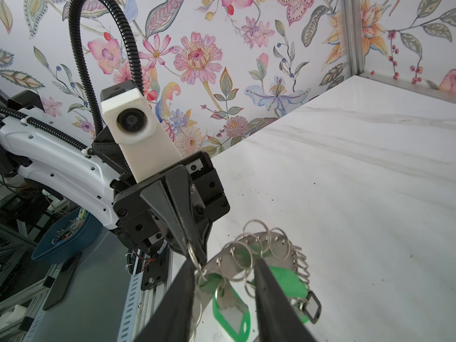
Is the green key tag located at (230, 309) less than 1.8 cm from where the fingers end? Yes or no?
No

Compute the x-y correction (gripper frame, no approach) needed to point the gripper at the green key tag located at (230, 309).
Right 0.6 cm / down 4.3 cm

